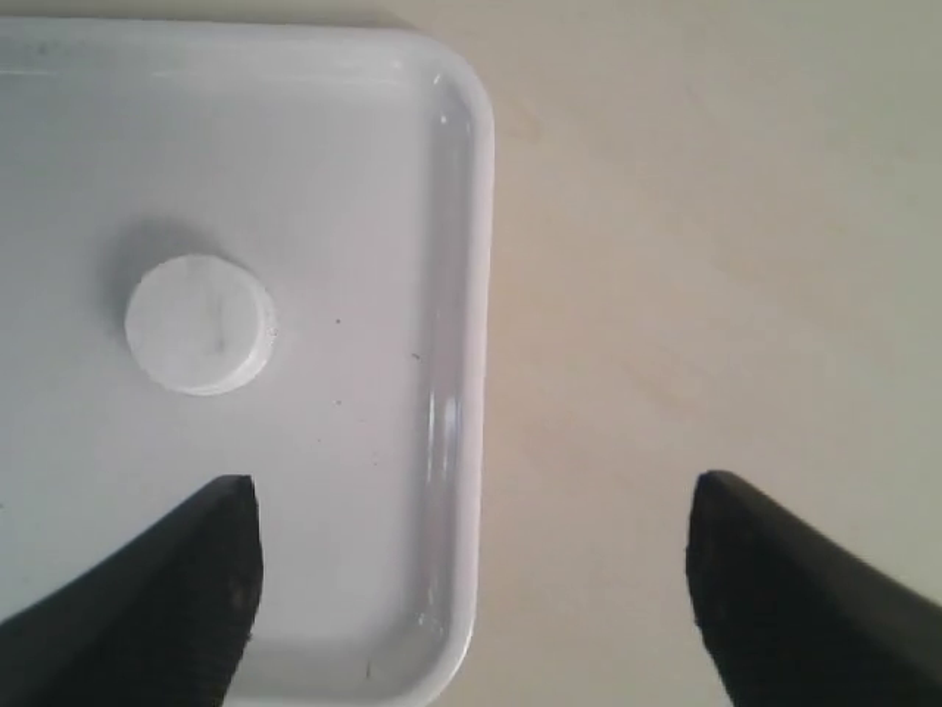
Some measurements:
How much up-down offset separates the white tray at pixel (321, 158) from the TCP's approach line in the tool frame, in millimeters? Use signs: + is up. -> 43
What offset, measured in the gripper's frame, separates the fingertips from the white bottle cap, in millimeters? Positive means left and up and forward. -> 78, 2, 99
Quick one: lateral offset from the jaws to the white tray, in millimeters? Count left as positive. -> 46
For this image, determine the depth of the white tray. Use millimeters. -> 227
